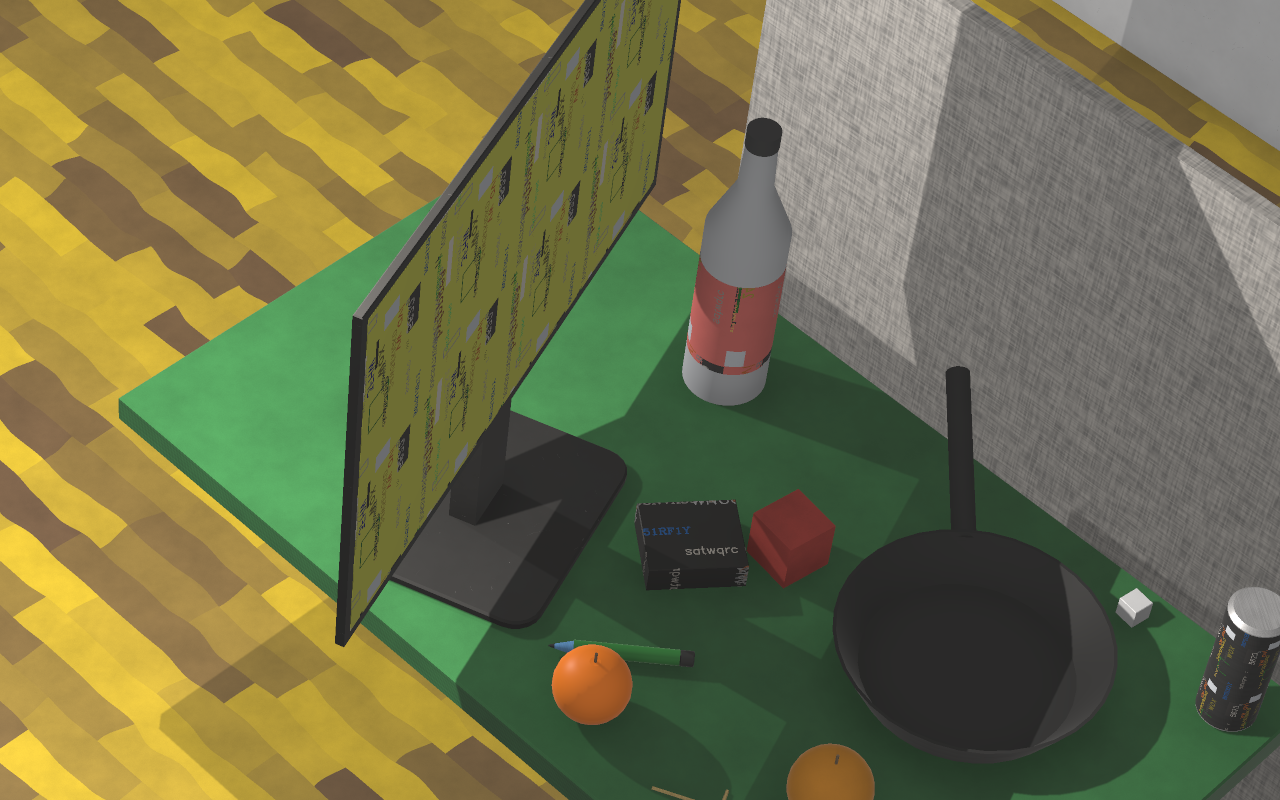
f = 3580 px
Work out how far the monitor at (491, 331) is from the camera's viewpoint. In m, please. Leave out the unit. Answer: 2.84
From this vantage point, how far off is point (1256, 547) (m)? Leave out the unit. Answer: 3.51
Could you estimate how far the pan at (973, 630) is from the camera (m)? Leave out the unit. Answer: 3.04
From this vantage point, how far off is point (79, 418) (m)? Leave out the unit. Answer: 4.30
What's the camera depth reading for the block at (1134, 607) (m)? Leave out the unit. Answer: 3.05
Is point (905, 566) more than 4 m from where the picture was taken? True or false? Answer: false
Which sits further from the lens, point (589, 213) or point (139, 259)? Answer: point (139, 259)
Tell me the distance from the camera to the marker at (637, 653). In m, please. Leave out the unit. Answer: 2.97
